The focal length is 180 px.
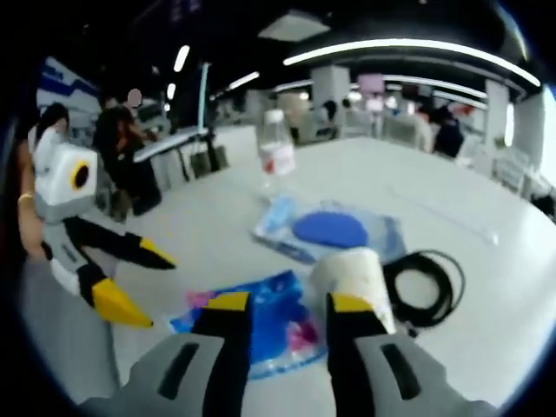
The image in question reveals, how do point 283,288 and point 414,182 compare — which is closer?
point 283,288

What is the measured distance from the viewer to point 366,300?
0.368ft

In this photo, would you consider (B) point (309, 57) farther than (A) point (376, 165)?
Yes

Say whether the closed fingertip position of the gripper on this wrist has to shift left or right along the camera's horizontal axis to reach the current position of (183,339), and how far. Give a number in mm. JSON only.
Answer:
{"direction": "left", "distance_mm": 56}

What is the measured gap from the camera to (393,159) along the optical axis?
576 millimetres

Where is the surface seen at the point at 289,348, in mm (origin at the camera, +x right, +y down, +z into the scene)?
(3, 121, 131)

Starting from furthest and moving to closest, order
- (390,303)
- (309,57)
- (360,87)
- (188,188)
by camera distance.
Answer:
(309,57), (360,87), (188,188), (390,303)

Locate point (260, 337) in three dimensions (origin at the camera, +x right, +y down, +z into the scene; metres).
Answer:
(-0.022, 0.110, 0.133)

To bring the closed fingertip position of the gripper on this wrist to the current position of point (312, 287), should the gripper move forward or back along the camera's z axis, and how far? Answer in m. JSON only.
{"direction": "forward", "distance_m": 0.019}

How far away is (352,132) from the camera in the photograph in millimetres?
2476

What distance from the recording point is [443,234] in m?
0.230

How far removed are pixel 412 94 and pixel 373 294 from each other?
334.8 cm

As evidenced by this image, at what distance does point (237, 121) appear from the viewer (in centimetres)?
437.6

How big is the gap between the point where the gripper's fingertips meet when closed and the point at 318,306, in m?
0.027

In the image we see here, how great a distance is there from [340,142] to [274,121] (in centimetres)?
64.1

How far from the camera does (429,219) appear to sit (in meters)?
0.271

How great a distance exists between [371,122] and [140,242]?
3005 mm

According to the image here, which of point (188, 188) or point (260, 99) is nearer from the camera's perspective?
point (188, 188)

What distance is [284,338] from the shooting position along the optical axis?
138 millimetres

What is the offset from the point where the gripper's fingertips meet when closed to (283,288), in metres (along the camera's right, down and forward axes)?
(-0.014, 0.027, 0.059)

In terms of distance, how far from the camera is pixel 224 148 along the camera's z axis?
1713mm

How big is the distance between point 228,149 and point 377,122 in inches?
94.70

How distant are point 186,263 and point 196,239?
56 millimetres

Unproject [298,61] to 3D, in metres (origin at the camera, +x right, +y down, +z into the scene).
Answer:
(0.339, -4.098, 3.768)

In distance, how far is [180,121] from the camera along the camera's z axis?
63.8cm

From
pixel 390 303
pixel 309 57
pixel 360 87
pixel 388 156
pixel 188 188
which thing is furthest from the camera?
pixel 309 57

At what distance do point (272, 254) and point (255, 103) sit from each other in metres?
5.118
